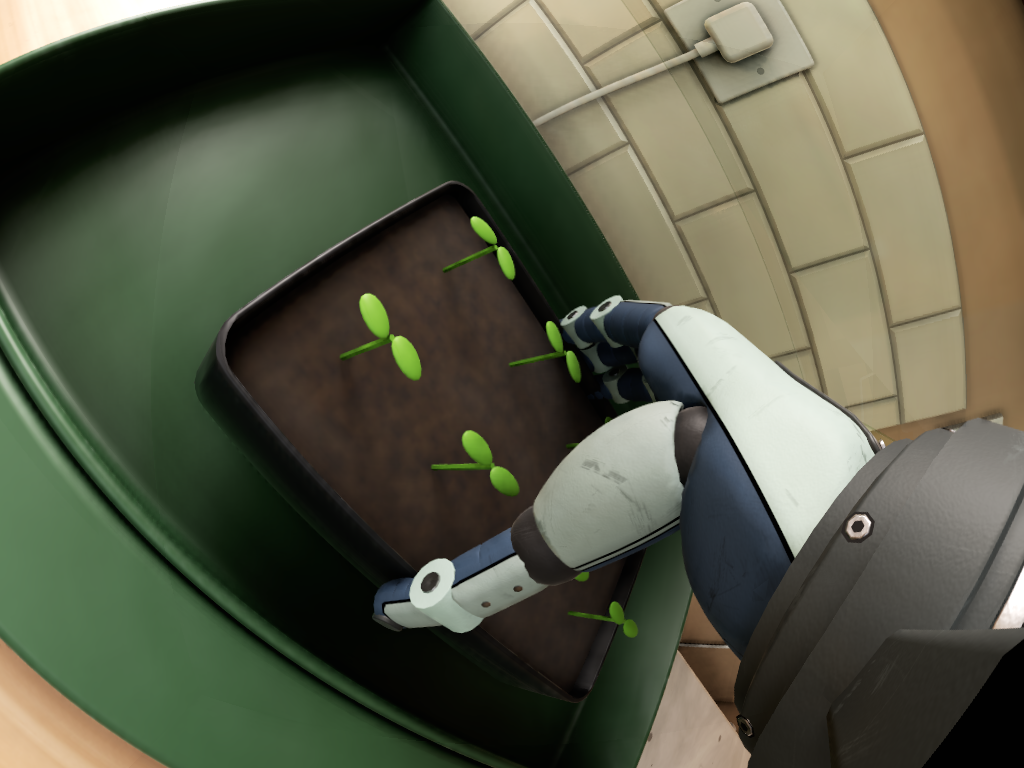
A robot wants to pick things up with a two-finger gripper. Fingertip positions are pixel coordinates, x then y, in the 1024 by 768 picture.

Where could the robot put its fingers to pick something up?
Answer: [[399, 295], [500, 244]]

